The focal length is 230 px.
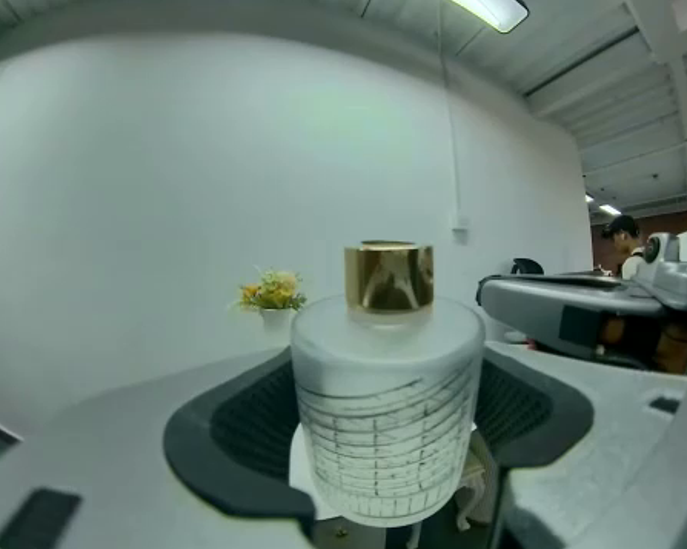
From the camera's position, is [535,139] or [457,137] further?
[535,139]

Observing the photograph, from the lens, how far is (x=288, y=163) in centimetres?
85.3

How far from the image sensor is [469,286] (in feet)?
3.35

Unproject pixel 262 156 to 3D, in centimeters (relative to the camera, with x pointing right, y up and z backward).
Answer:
(-33.4, 44.9, -83.0)

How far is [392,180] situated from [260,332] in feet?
2.67

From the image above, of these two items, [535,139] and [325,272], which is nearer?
[325,272]

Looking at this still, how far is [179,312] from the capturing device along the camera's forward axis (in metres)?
0.78

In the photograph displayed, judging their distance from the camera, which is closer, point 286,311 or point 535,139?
point 286,311

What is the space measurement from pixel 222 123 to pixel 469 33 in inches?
63.23

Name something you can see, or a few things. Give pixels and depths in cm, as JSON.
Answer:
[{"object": "bottle", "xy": [389, 415], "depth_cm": 6.4}]

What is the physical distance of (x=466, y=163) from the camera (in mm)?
1037

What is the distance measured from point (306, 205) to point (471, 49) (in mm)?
1635

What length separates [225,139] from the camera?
31.28 inches

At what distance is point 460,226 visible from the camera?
38.12 inches

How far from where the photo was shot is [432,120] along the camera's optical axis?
997mm

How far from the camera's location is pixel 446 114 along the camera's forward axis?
1019mm

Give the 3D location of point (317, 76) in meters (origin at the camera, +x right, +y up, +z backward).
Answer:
(-0.163, 0.915, -0.862)

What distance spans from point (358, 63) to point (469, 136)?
2.455 ft
